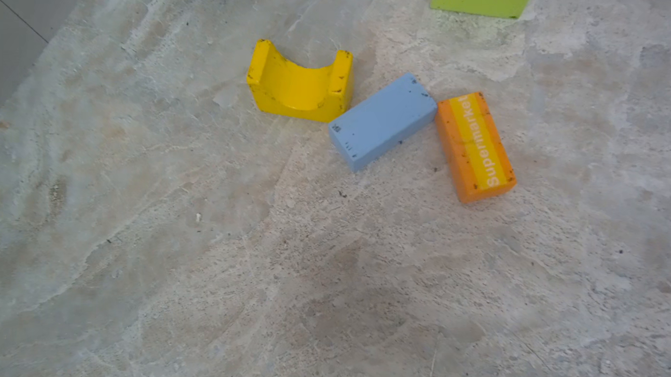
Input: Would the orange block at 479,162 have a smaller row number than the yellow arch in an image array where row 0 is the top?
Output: No
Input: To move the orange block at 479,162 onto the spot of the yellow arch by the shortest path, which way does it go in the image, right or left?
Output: Left
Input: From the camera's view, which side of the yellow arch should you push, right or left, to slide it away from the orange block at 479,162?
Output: Right
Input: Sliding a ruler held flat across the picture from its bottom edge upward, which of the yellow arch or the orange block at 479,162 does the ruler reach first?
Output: The orange block
